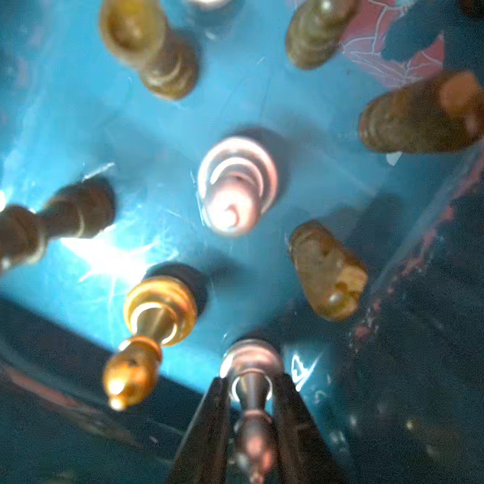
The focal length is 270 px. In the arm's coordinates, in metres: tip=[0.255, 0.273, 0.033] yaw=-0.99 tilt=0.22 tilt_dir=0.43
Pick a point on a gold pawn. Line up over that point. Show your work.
Gold pawn: at (139, 37)
Spot straight below the gripper: (252, 390)
Error right in the picture: about -0.024 m
Error up in the picture: about 0.096 m
Picture right, in the arm's axes = (cos(yaw), sin(yaw)) = (cos(-0.99), sin(-0.99)) = (0.549, -0.836)
Picture up, in the arm's axes = (-sin(yaw), cos(yaw)) = (0.836, 0.549)
Move = error right * picture right + error up * picture up = -0.024 * (0.549, -0.836) + 0.096 * (0.836, 0.549) = (0.067, 0.073) m
Goal = tip + move = (0.255, 0.273) + (0.067, 0.073) = (0.322, 0.346) m
Distance to move = sqrt(0.067^2 + 0.073^2) = 0.099 m
Lined up before moving (within 0.02 m)? 0.099 >= 0.02, so no
